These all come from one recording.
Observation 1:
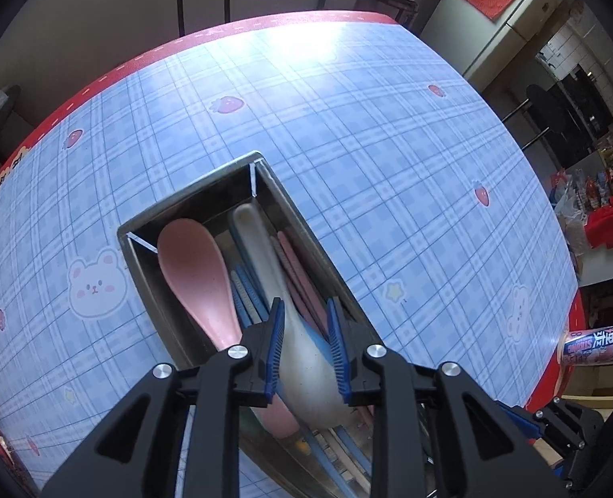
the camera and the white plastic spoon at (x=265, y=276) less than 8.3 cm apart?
nope
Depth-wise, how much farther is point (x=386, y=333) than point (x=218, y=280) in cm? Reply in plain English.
By about 2.8 cm.
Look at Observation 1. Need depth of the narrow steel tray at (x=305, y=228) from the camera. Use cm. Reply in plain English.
The narrow steel tray at (x=305, y=228) sits about 12.8 cm away.
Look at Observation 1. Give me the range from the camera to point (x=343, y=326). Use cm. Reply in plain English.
That's 9.4 cm.
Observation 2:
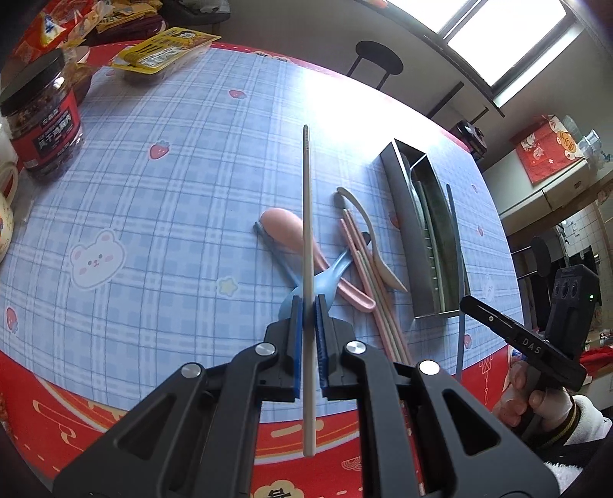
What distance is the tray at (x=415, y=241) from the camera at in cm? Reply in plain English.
The depth is 27.8 cm.
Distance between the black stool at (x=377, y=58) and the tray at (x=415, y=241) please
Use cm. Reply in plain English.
Just about 103.2 cm.
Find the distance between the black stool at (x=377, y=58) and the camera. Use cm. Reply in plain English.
Approximately 80.3 cm.
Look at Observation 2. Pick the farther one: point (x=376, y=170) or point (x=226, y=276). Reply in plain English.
point (x=376, y=170)
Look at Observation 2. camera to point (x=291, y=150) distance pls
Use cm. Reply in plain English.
I'd estimate 29.1 cm.
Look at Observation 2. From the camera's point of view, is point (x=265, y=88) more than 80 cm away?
nope
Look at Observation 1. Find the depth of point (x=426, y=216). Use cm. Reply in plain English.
Looks like 19.2 cm.
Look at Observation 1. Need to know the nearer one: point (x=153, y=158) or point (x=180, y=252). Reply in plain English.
Point (x=180, y=252) is the nearer one.
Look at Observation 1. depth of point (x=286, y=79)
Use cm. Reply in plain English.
It's 20.5 cm away.
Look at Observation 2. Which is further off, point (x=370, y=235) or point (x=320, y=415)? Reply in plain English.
Point (x=370, y=235) sits farther back.
